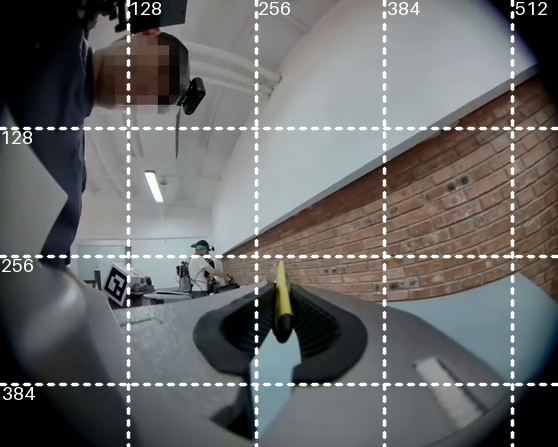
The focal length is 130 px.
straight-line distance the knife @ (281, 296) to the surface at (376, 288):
71.8 centimetres
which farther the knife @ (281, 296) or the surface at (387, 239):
The surface at (387, 239)
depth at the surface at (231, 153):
215.6 centimetres
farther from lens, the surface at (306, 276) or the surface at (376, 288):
The surface at (306, 276)
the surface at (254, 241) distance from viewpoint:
164.8 centimetres
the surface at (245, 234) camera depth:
155.5 centimetres
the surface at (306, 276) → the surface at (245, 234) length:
90.4 centimetres
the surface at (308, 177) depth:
75.0 centimetres
